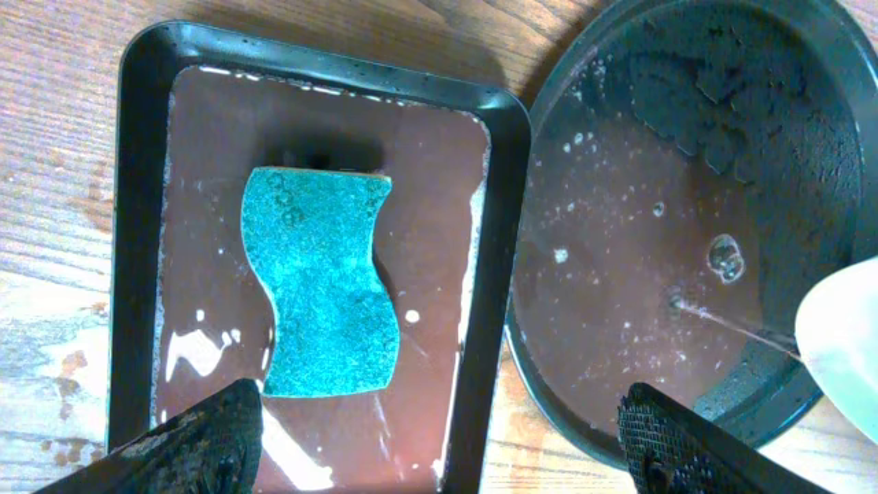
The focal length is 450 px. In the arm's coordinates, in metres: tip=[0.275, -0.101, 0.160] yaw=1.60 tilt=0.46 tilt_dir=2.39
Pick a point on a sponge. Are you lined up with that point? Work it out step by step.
Sponge: pixel (318, 280)
Spot straight below the gripper: (348, 278)
Gap right in the image ≈ -0.014 m
Gap up in the image ≈ -0.001 m
Image right, in the arm's axes = (cos(yaw), sin(yaw)) = (cos(1.60), sin(1.60)) = (-0.029, 1.000)
Image up, in the arm's axes = (-sin(yaw), cos(yaw)) = (-1.000, -0.029)
Move = gap right × image right + gap up × image up = -0.014 × (-0.029, 1.000) + (-0.001) × (-1.000, -0.029) = (0.001, -0.014) m
Goal = tip + move = (0.275, -0.101) + (0.001, -0.014) = (0.276, -0.115) m
Length of the move = √(0.001² + (-0.014)²) = 0.014 m
Lined up (within 0.02 m)? 0.014 < 0.02, so yes
